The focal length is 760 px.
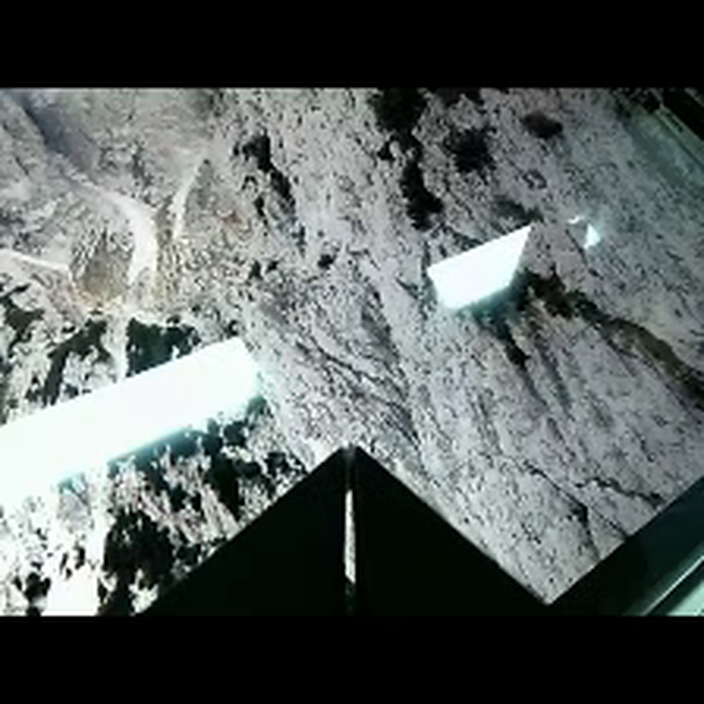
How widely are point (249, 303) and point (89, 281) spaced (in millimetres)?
114

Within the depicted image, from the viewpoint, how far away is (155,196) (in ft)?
1.915

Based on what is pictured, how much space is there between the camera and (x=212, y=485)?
1.578 ft

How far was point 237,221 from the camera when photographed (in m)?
0.590

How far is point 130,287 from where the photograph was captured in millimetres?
539

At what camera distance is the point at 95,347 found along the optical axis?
1.671ft

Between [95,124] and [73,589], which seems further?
[95,124]

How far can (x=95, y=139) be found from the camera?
23.36 inches

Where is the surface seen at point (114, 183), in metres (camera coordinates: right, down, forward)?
(-0.163, -0.139, 0.578)

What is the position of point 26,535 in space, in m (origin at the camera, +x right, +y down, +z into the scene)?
(-0.175, 0.100, 0.439)

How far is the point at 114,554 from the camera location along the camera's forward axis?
447 mm

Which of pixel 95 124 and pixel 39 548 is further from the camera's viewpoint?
pixel 95 124

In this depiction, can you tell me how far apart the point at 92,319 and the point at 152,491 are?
0.432 ft

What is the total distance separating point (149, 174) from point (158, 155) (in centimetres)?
2.2

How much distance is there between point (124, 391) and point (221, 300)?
101mm

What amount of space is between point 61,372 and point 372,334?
21.7 cm

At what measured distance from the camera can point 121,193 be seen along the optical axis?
576mm

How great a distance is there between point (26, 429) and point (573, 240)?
1.415 feet

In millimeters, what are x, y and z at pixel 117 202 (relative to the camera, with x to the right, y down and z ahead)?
(-159, -123, 571)

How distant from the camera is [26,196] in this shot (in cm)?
55.0
